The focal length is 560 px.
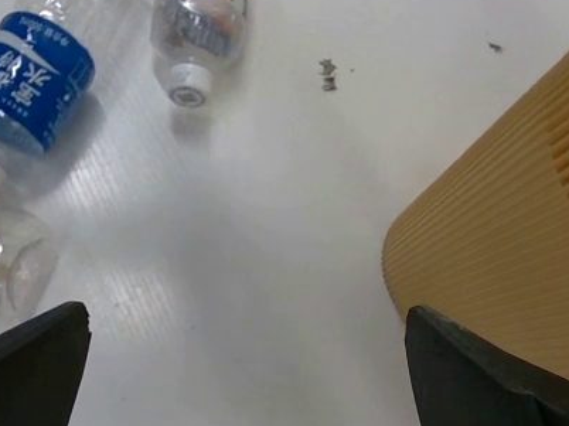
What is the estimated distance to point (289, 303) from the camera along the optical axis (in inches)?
15.21

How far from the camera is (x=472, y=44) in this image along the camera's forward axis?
508 mm

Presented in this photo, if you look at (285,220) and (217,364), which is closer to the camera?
(217,364)

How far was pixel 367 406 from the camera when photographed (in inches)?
14.78

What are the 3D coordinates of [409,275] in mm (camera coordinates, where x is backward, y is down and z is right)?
(-371, 42, 83)

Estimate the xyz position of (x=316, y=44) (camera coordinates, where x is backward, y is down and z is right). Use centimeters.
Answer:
(-46.6, -13.8, 2.6)

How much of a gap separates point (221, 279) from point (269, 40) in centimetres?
20.2

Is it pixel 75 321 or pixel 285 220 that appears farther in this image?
pixel 285 220

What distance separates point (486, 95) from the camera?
19.39 inches

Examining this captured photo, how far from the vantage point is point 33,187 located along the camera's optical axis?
369 millimetres

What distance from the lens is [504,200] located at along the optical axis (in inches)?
10.37

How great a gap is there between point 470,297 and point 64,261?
253 mm

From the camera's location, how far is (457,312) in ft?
1.078

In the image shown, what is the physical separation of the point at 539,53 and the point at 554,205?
350 mm

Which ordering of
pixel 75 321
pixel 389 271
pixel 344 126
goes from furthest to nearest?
1. pixel 344 126
2. pixel 389 271
3. pixel 75 321

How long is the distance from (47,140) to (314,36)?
0.235 meters

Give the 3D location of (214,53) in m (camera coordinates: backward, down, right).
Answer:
(-0.386, -0.109, -0.048)

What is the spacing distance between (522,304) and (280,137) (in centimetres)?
22.3

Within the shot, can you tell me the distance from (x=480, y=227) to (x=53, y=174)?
0.901 feet

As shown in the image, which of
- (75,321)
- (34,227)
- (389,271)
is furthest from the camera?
(389,271)

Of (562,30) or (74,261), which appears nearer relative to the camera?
(74,261)

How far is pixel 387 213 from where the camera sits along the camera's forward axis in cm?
42.9

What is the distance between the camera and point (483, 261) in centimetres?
28.9
